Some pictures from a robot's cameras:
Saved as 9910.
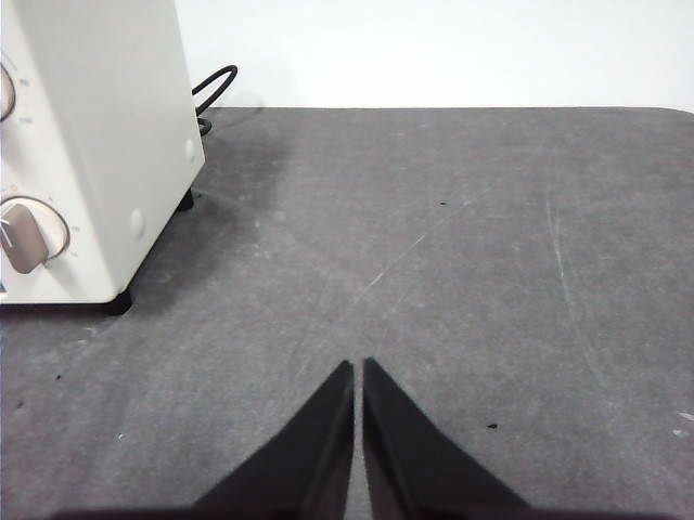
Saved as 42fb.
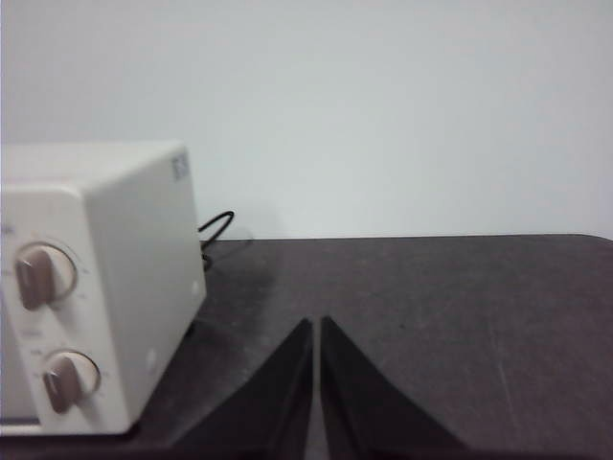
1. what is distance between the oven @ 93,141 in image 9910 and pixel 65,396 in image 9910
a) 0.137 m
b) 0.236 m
a)
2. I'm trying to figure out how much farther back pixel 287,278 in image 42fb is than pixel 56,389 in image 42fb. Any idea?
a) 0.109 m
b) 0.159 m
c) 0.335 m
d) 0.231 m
c)
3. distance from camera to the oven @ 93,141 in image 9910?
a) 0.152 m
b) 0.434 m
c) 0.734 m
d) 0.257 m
d)
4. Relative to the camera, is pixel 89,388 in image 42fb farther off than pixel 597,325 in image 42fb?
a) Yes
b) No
b)
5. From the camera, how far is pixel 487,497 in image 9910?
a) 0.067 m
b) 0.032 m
a)
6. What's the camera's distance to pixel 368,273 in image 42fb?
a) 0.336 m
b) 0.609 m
b)
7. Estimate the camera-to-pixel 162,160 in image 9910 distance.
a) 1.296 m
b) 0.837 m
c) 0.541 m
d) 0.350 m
d)
